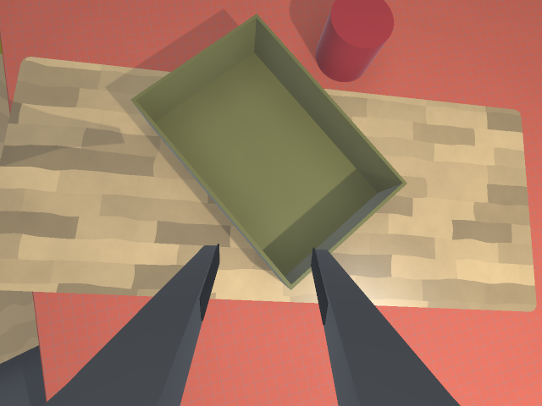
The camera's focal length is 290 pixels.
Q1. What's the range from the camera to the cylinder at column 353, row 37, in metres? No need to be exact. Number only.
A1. 0.26

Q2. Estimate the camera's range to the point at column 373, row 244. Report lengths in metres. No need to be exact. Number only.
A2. 0.29

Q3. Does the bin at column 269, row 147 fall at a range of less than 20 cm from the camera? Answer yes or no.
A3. no

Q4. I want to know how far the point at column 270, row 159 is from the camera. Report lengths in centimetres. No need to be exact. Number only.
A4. 29

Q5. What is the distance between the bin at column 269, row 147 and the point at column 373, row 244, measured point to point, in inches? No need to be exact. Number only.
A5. 6

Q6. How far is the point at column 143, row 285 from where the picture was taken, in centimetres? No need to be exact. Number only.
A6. 27

